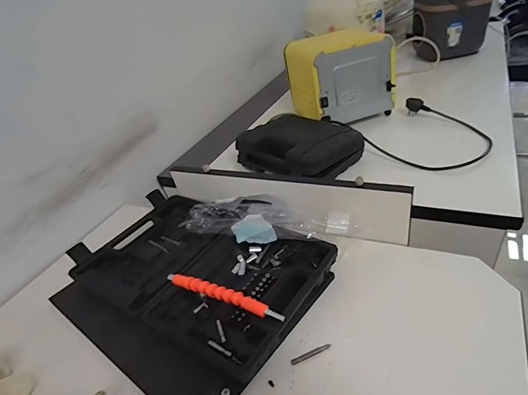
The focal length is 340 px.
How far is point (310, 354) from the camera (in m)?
0.387
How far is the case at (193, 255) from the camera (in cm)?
48.3
